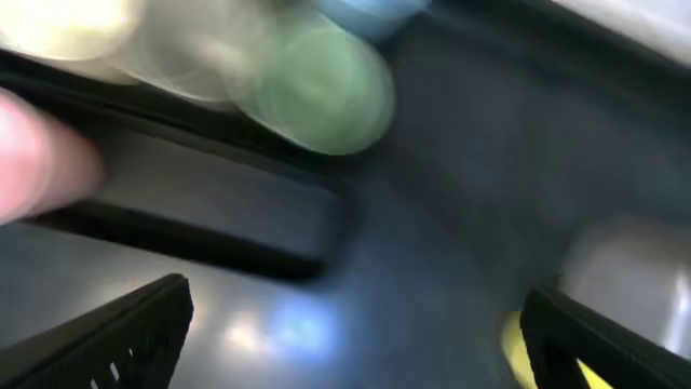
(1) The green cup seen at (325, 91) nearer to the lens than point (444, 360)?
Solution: Yep.
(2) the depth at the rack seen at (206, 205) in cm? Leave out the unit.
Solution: 27.8
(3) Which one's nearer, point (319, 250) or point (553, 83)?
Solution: point (319, 250)
